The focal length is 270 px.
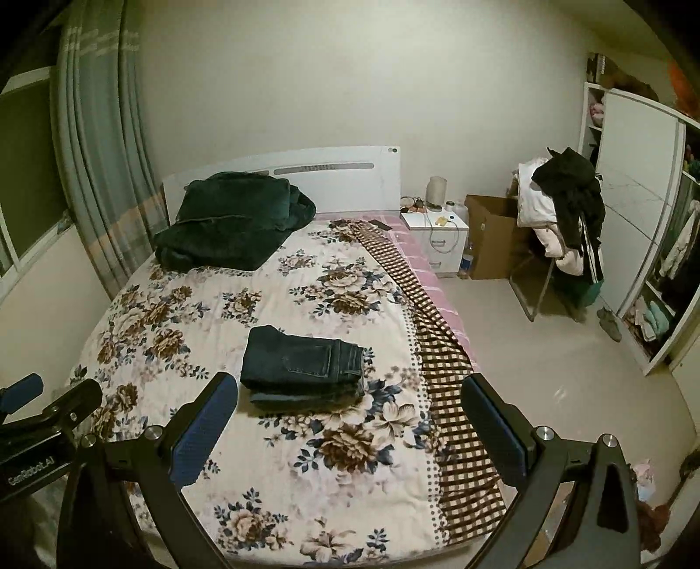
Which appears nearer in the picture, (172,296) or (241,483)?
(241,483)

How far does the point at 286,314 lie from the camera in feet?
3.458

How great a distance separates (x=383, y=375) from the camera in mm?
815

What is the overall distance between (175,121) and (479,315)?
2678 millimetres

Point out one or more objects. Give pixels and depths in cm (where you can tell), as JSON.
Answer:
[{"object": "pants", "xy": [301, 367], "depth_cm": 67.8}, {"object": "brown cardboard box", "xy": [494, 236], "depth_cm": 175.1}, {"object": "chair", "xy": [544, 279]}, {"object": "white nightstand", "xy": [442, 238], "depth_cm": 178.4}]

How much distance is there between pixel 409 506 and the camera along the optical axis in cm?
51.6

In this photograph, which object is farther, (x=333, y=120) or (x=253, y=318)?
(x=333, y=120)

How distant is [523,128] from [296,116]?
1810mm

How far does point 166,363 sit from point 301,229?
1.144m

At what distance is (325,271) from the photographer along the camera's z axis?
4.200ft

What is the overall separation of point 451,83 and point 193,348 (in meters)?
2.233

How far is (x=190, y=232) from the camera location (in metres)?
1.296

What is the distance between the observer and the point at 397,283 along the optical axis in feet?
3.872

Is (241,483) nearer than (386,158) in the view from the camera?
Yes

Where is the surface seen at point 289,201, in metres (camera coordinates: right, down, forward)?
(-0.376, -0.620, 1.648)

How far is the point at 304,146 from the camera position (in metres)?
1.674

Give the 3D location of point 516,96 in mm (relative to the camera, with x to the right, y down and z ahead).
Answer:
(1347, -1592, 1360)

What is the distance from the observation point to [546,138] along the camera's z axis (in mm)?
1564
